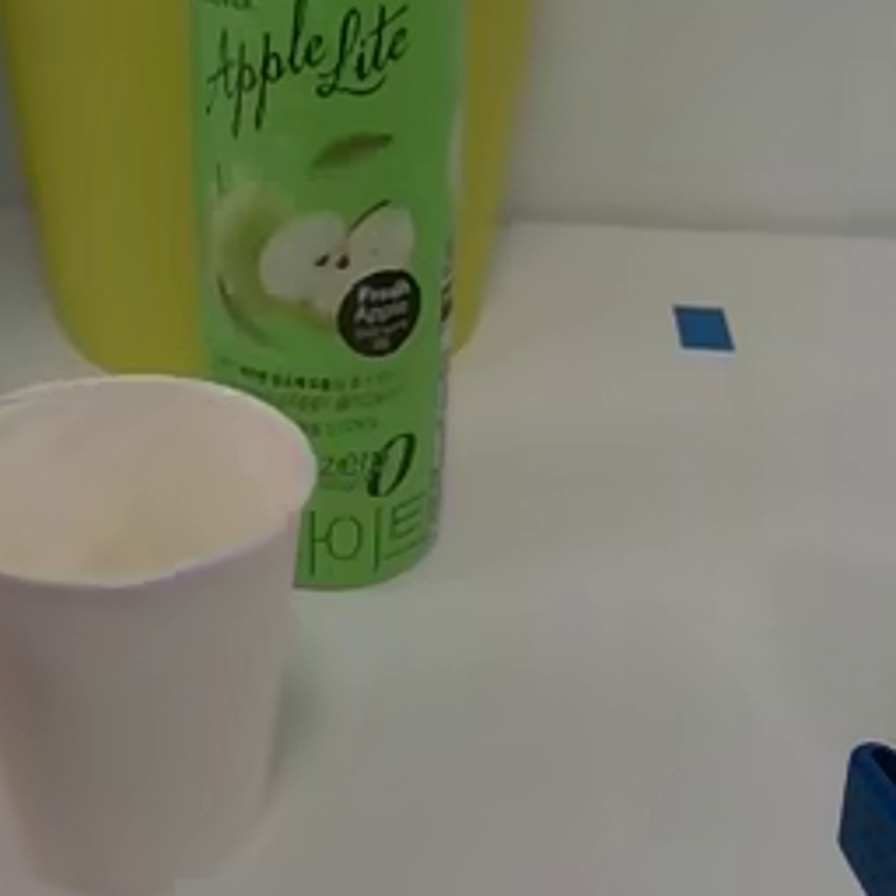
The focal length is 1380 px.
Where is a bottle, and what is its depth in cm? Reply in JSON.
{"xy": [327, 15], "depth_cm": 28.0}
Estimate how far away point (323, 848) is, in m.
0.28
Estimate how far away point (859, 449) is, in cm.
42.2
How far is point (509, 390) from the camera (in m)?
0.45
